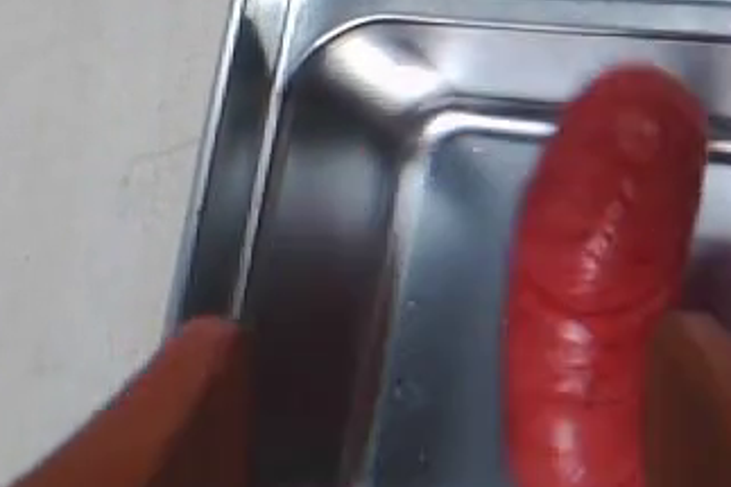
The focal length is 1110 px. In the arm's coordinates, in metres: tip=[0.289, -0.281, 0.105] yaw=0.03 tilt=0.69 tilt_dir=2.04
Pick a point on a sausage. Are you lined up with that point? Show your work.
Sausage: at (600, 331)
Spot straight below the gripper: (568, 400)
Offset right in the image ≈ 0.005 m
Offset up in the image ≈ 0.010 m
Image right, in the arm's axes = (cos(yaw), sin(yaw)) = (cos(0.03), sin(0.03)) = (1.000, 0.030)
Image up, in the arm's axes = (-sin(yaw), cos(yaw)) = (-0.030, 1.000)
Move = offset right × image right + offset up × image up = 0.005 × (1.000, 0.030) + 0.010 × (-0.030, 1.000) = (0.005, 0.010) m
Target = tip + move = (0.289, -0.281) + (0.005, 0.010) = (0.294, -0.271) m
Length of the move = √(0.005² + 0.010²) = 0.011 m
Lined up (within 0.02 m)? 0.011 < 0.02, so yes
